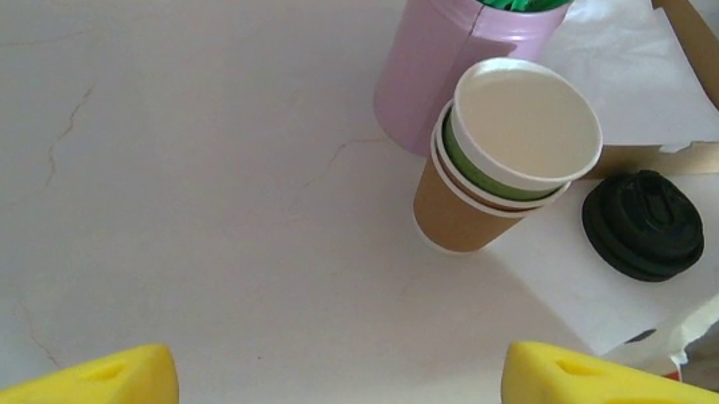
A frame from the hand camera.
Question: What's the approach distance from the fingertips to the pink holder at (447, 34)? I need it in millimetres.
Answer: 275 millimetres

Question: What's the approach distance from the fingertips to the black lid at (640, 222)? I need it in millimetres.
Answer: 274 millimetres

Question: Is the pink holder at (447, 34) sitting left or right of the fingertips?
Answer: Right

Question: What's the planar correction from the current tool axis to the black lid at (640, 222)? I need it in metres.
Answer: Right 0.232 metres / down 0.133 metres

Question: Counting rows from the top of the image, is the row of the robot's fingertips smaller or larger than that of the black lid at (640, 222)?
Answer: Larger

